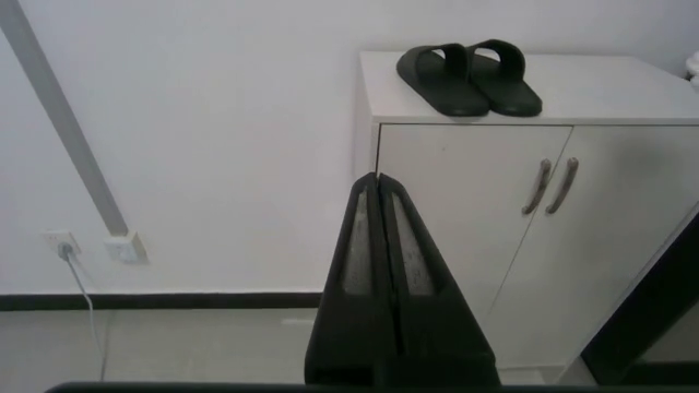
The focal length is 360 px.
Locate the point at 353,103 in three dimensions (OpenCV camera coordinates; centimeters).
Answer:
(1.4, -17.9, 63.0)

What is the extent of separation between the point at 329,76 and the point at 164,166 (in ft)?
1.197

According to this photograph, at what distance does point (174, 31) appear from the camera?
0.550 metres

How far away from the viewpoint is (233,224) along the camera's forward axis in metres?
0.778

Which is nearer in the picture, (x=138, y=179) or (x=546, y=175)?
(x=546, y=175)

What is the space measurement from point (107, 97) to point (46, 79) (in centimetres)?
9.0

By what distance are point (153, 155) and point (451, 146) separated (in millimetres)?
557

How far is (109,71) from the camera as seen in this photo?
0.578m

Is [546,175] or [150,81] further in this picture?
[150,81]

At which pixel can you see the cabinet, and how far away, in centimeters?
[470,218], 47.5 centimeters

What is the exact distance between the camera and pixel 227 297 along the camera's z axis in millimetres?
911

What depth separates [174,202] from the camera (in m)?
0.737

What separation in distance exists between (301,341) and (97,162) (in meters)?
0.594

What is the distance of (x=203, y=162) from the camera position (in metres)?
0.684

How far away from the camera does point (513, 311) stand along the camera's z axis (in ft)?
2.039

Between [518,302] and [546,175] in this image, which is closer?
[546,175]

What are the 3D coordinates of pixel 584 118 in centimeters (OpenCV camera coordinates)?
(27.4, -9.8, 39.8)

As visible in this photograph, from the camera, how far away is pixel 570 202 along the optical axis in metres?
0.471

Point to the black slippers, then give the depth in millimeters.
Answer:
(470, 80), 444 millimeters
